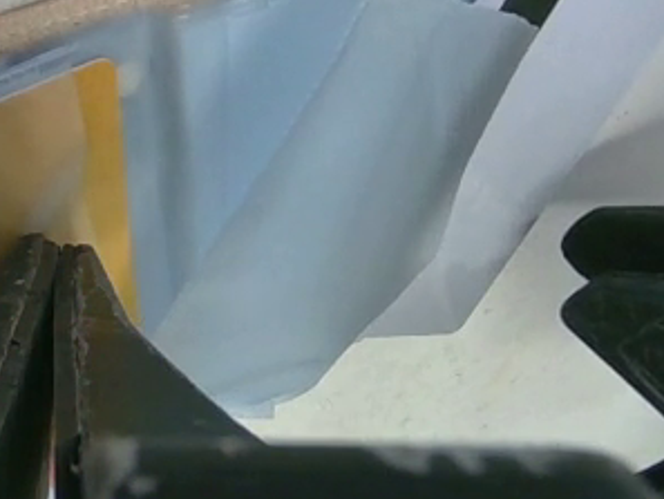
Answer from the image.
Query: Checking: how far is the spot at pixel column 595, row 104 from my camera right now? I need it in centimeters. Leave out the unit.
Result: 22.5
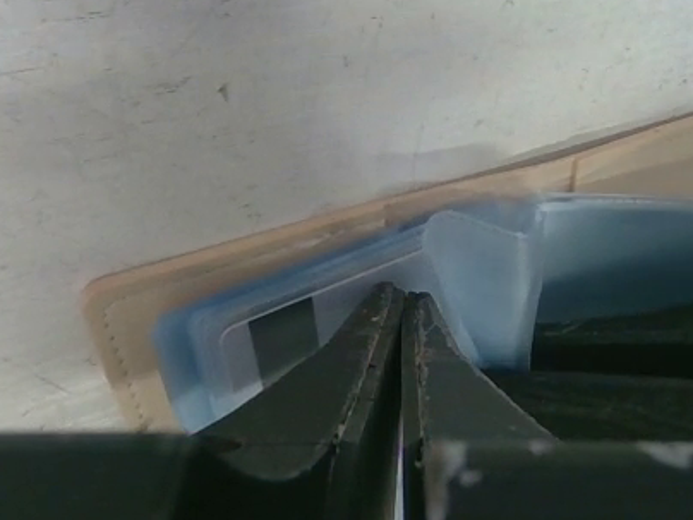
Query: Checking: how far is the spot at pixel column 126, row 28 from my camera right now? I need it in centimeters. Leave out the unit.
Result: 11.4
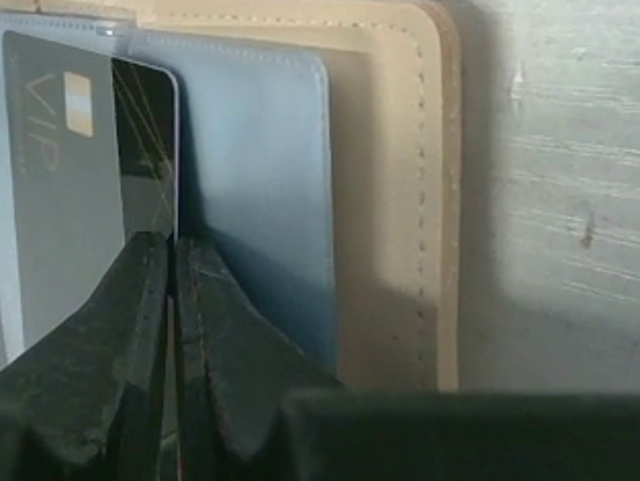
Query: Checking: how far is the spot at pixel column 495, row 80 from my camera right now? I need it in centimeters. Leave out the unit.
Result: 10.5
